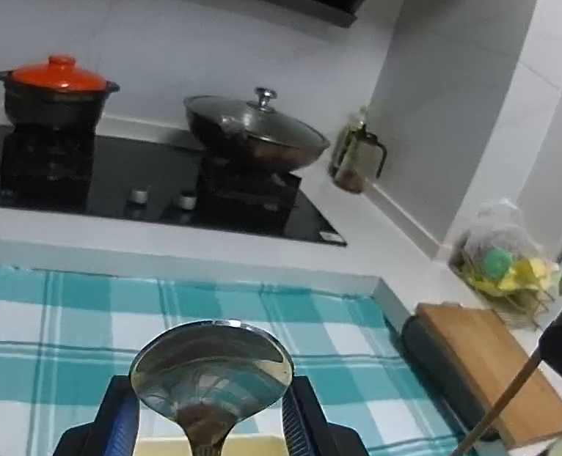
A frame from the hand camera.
What's the depth to the point at (78,204) in m? Leave out the unit.
0.704

In this image, is the point at (141,300) over 0.32 m away from the camera?
yes

How distant is the point at (526,328) from the point at (274,314) in m? Leave out the unit.
0.596

In this photo, does the point at (526,328) lie less than 2 m from the point the shot was taken from?
yes

Could you tell me how far apart the point at (265,378) and the point at (211,84) really are in m? Leave out the unit.
1.130

